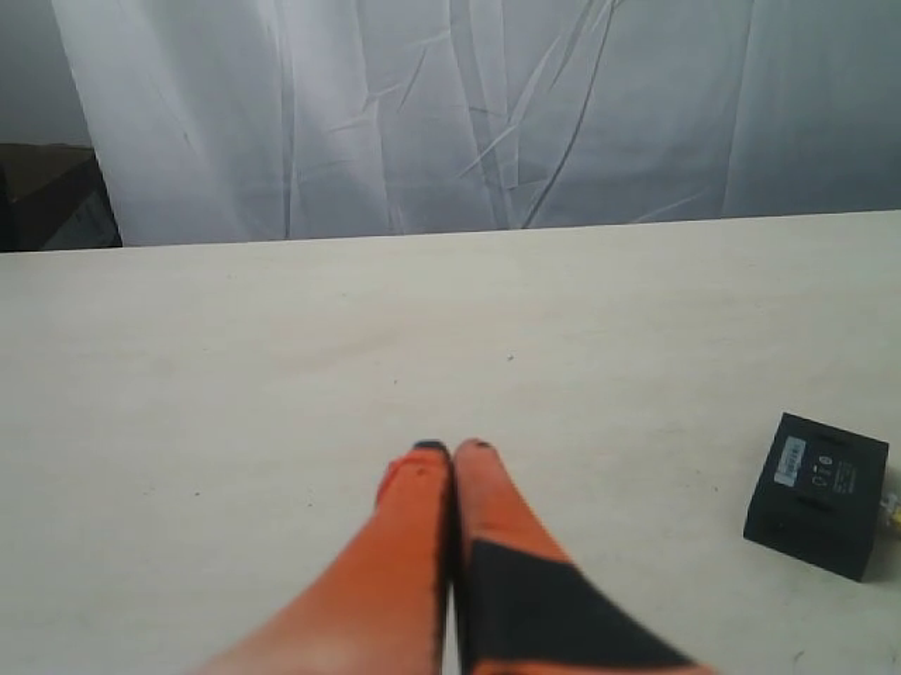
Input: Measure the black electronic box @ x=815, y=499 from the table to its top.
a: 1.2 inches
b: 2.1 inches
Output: a
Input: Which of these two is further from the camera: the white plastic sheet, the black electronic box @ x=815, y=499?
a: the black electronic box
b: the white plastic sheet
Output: b
